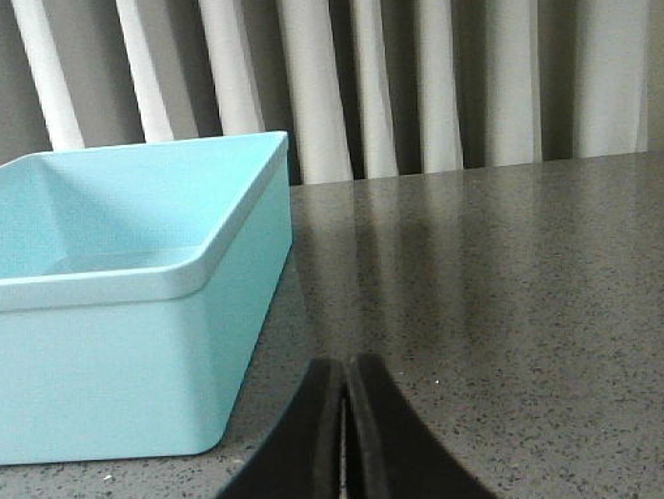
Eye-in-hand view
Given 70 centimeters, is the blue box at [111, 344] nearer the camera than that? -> Yes.
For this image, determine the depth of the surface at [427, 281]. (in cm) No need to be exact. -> 48 centimeters.
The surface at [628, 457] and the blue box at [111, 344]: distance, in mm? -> 239 millimeters.
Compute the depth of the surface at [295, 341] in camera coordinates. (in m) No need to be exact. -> 0.42 meters.
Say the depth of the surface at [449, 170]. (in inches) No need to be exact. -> 30 inches.
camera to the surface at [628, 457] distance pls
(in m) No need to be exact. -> 0.29 meters.
